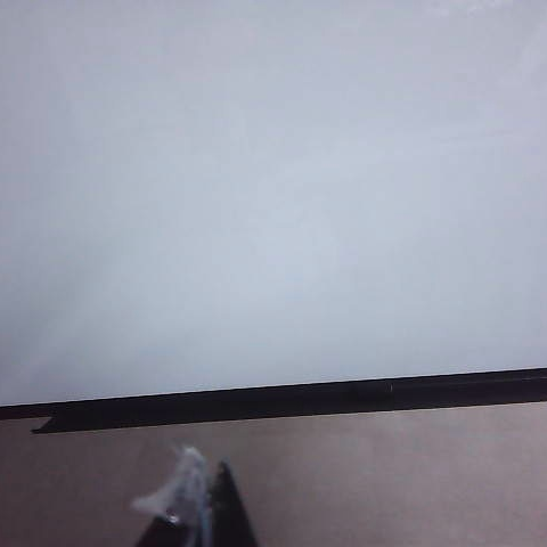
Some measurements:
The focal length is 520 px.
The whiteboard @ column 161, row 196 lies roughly 0.341 m from the fingertips.
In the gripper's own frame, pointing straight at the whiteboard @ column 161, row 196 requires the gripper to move down.
